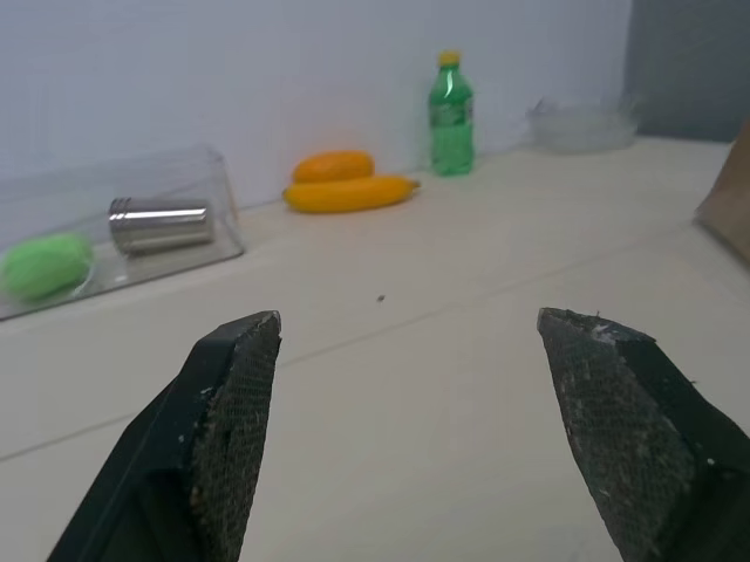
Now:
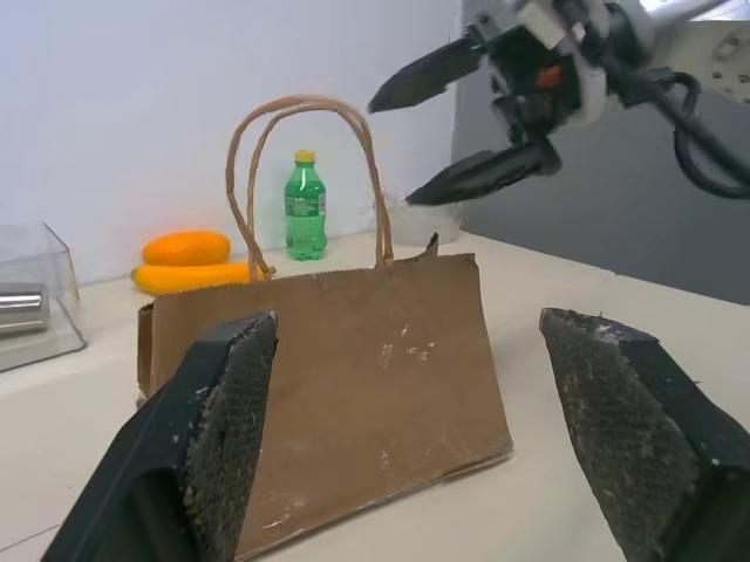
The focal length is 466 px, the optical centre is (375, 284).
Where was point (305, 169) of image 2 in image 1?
[450, 73]
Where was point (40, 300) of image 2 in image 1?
[205, 214]
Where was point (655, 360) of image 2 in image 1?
on the gripper
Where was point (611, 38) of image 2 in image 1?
out of view
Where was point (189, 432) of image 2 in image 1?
on the gripper
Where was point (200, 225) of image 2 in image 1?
[345, 144]
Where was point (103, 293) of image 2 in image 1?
[260, 212]
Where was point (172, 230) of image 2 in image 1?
[319, 150]
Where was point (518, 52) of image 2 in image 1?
out of view
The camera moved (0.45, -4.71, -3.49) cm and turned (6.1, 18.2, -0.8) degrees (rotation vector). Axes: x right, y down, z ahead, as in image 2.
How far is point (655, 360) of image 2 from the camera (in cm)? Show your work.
Same point in image 1: it moves with the camera, so can't triangulate
Estimated depth ≈ 7.1 cm
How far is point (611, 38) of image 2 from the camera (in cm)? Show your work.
Same point in image 1: out of view, so can't triangulate
Estimated depth ≈ 24.0 cm
